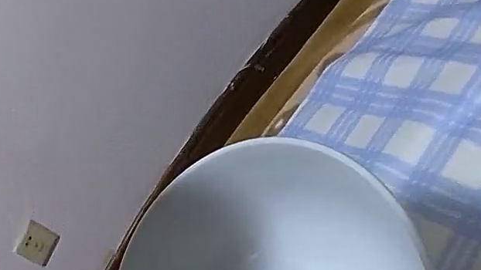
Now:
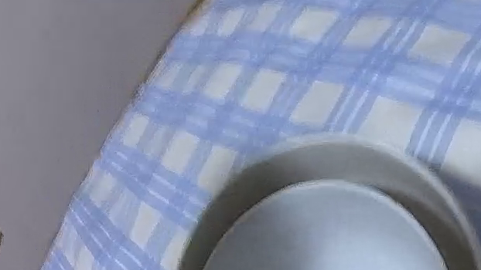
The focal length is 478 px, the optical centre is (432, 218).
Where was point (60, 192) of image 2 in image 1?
[125, 200]
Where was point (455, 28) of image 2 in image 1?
out of view
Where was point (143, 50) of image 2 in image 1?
[222, 63]
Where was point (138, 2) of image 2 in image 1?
[220, 13]
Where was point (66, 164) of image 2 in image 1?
[133, 172]
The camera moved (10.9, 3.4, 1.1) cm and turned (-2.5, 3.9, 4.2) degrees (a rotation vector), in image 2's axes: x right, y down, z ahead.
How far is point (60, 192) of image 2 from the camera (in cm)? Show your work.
Same point in image 1: (125, 200)
Lens distortion: too large to triangulate
Estimated depth ≈ 89.5 cm
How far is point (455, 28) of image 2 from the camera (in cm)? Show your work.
Same point in image 1: out of view, so can't triangulate
Estimated depth ≈ 25.6 cm
